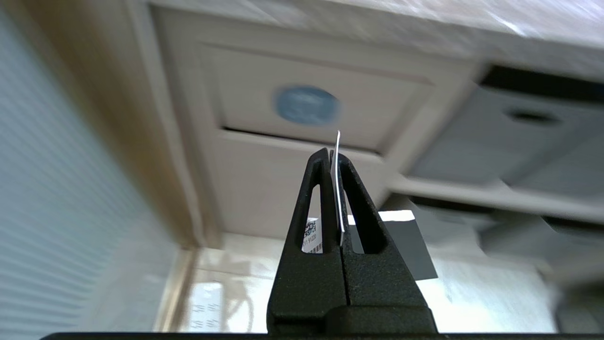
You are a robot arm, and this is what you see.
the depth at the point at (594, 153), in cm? Approximately 55.5 cm
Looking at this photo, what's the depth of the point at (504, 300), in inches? Approximately 40.3 in
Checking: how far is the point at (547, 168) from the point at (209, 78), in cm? Approximately 67.0 cm
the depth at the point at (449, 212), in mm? Approximately 791 mm
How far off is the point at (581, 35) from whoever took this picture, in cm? Approximately 29.8 cm
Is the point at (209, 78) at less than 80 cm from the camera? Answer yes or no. Yes
